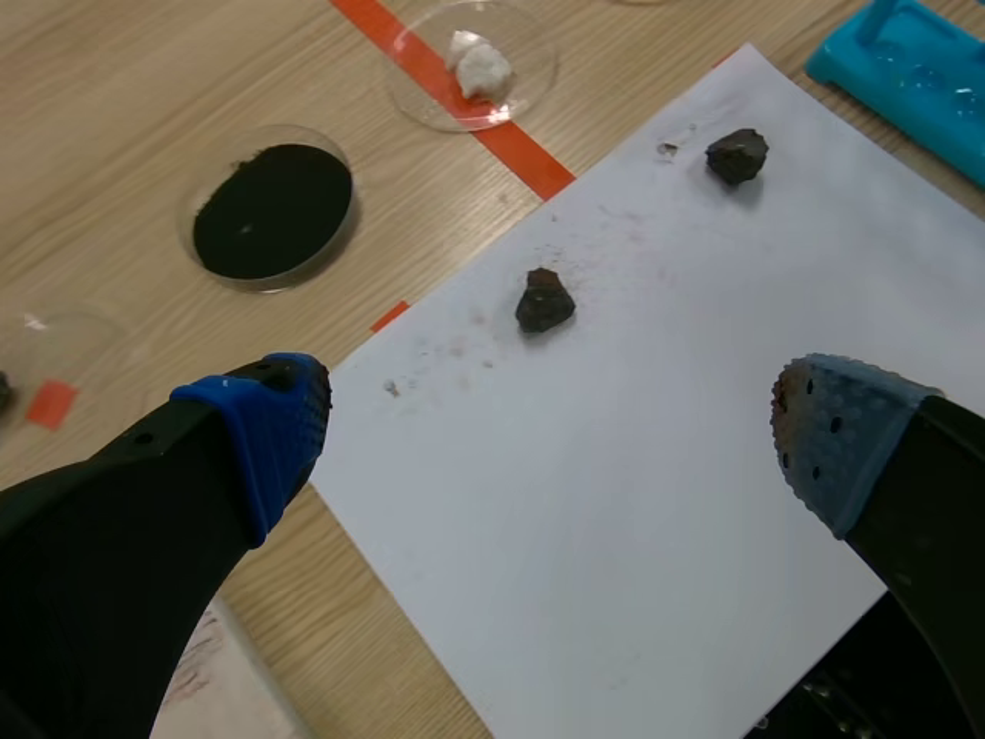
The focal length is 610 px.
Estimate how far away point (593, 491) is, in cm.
24.5
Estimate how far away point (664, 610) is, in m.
0.228
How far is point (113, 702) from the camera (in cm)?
7.0
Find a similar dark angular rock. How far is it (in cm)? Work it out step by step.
Pixel: (737, 156)
Edges: (728, 136), (749, 179)
Size in the image = √((749 - 728)² + (179 - 136)²) = 48 px
True size ≈ 2.2 cm
Depth = focal length · true size / size in the image = 610 · 2.2 / 48 = 28.0 cm
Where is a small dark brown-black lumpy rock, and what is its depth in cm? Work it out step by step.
Pixel: (542, 300)
Edges: (526, 274), (553, 326)
Size in the image = √((553 - 526)² + (326 - 274)²) = 59 px
True size ≈ 2.5 cm
Depth = focal length · true size / size in the image = 610 · 2.5 / 59 = 25.8 cm
